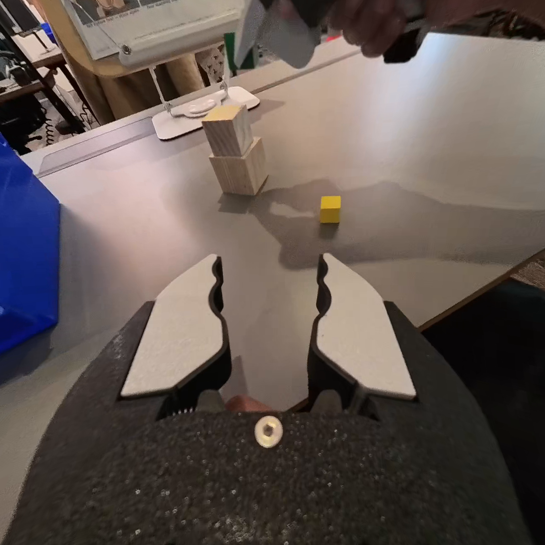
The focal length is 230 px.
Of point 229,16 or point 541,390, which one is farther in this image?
point 229,16

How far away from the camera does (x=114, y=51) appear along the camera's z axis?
0.34 m

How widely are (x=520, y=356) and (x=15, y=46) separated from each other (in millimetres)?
2394

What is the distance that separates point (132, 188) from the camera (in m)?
0.37

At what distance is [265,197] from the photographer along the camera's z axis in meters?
0.29

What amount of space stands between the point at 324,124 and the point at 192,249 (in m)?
0.31

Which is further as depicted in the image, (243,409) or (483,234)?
(483,234)

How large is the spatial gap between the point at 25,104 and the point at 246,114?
269.4 centimetres

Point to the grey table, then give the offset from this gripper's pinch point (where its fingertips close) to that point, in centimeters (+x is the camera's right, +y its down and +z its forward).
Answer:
(383, 123), offset (17.1, -21.9, 20.8)

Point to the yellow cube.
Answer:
(330, 209)

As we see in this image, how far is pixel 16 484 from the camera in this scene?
0.516 ft

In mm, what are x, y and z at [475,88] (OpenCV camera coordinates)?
(322, -292, 363)

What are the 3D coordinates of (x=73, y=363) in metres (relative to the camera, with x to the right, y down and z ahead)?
(-0.177, 0.081, 0.204)

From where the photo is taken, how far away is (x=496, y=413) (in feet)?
0.74

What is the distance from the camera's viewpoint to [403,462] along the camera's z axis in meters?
0.04

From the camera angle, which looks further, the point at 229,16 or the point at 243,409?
the point at 229,16

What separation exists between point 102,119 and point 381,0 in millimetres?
1766

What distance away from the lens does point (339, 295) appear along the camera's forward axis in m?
0.09

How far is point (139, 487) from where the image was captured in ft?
0.14
